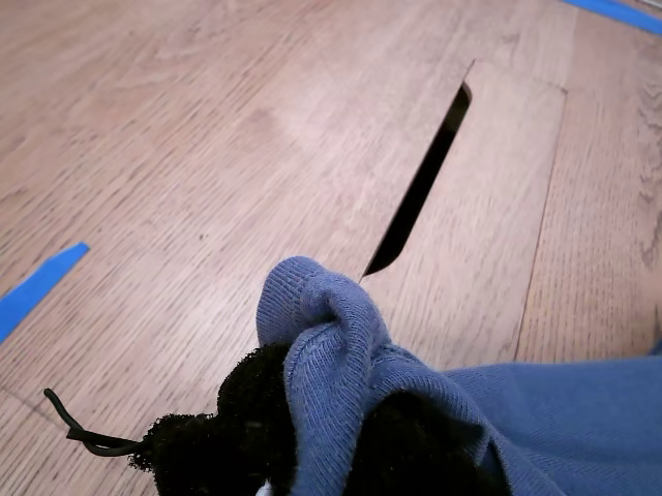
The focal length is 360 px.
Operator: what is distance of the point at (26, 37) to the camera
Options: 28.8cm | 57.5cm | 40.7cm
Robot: 28.8cm
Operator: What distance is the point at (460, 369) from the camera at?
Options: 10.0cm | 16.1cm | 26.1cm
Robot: 16.1cm
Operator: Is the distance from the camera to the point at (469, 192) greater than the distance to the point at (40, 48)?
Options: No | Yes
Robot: No
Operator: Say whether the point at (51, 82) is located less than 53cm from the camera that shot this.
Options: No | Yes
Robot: Yes
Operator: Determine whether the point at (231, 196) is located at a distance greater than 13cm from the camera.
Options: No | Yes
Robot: Yes
